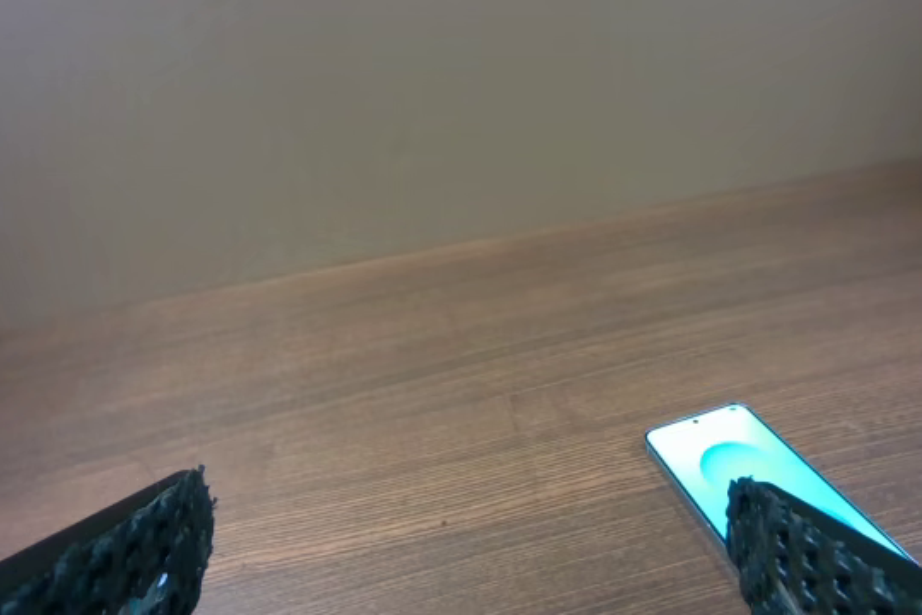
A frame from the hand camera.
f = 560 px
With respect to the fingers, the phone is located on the right.
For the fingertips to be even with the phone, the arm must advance 17.4 centimetres.
